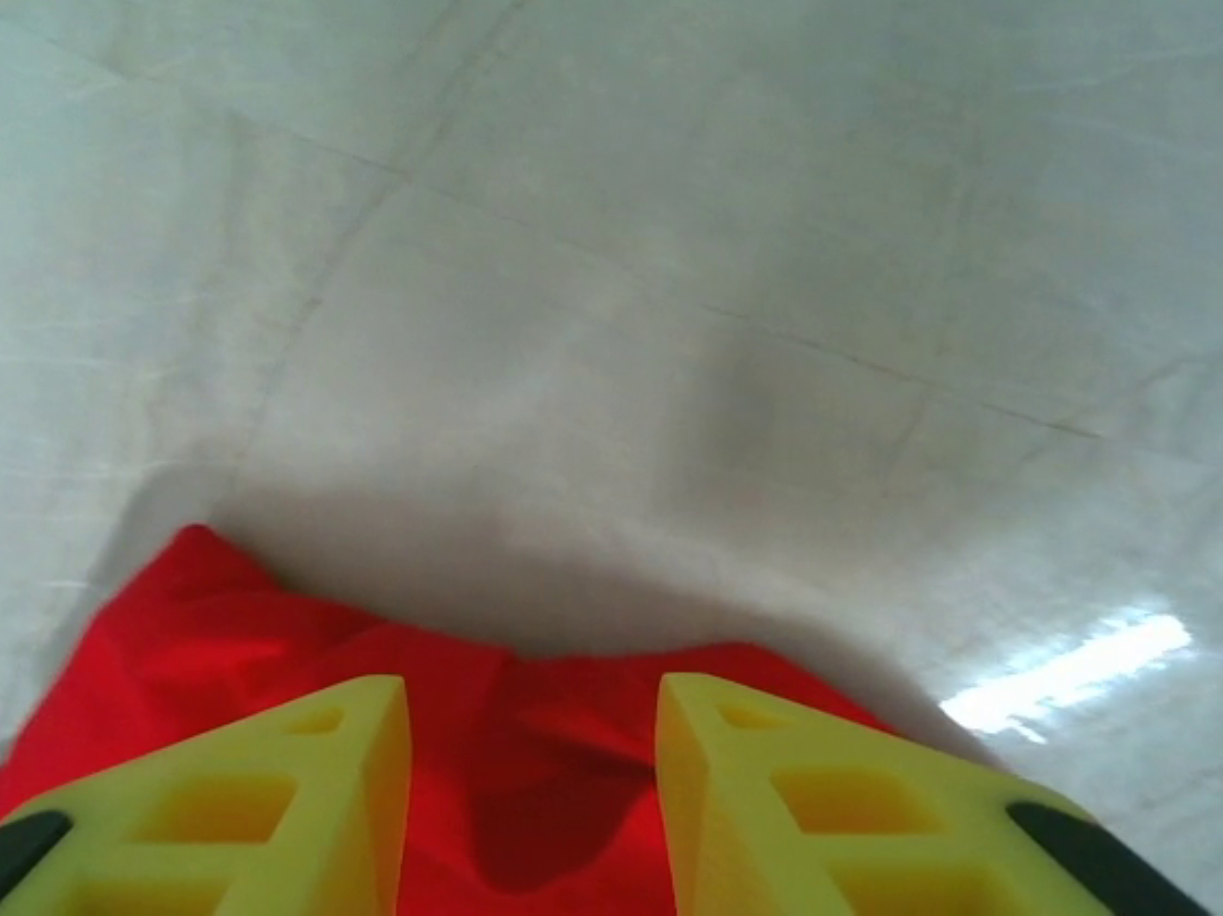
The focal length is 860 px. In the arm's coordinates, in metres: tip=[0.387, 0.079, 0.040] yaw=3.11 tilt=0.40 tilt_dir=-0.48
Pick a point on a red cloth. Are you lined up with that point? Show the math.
Red cloth: pixel (534, 797)
Where the gripper would land: (602, 593)
Offset right in the picture: about -0.003 m
Offset up in the picture: about -0.020 m
Picture right, in the arm's axes = (cos(yaw), sin(yaw)) = (cos(3.11), sin(3.11)) = (-1.000, 0.032)
Picture up, in the arm's axes = (-sin(yaw), cos(yaw)) = (-0.032, -1.000)
Move = offset right * picture right + offset up * picture up = -0.003 * (-1.000, 0.032) + (-0.020) * (-0.032, -1.000) = (0.004, 0.020) m
New position = tip + move = (0.387, 0.079) + (0.004, 0.020) = (0.391, 0.099) m
Distance to move = sqrt(0.004^2 + 0.020^2) = 0.02040 m
Lined up (within 0.02 m)? 0.02040 >= 0.02, so no
